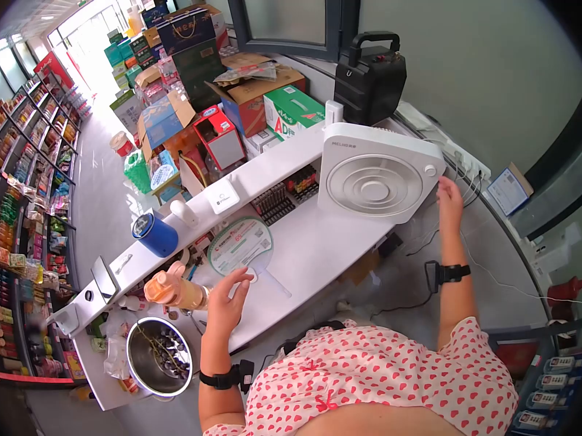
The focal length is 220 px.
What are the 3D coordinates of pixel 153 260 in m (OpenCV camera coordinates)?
(-0.375, 0.114, 0.517)

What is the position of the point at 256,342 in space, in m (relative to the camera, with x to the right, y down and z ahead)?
(-0.192, 0.696, 1.105)

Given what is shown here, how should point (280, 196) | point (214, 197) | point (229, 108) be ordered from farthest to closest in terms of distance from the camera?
point (229, 108) → point (280, 196) → point (214, 197)

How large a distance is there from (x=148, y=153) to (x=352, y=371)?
1346 millimetres

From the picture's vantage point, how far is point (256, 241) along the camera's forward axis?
0.712 meters

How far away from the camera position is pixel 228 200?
551mm

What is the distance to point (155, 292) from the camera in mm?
404

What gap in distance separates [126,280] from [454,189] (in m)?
0.864

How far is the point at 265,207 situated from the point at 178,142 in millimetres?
851

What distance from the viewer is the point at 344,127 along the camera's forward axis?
467 millimetres

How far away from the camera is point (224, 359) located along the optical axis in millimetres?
337

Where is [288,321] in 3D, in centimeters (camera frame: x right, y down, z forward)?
(-0.9, 62.6, 124.7)

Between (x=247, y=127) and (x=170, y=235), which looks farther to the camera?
(x=247, y=127)

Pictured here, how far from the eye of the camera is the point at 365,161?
1.737 feet

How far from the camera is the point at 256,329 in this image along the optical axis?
0.594m

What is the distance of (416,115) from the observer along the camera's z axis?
26.48 inches

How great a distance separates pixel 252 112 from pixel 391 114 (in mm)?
583

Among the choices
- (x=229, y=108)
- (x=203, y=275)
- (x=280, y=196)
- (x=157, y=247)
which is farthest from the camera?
(x=229, y=108)

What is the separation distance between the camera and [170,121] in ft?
3.501

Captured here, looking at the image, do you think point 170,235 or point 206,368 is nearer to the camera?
point 206,368

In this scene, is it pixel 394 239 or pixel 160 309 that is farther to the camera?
pixel 394 239

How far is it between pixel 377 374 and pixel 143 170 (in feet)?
6.269

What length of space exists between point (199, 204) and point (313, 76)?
81.0cm
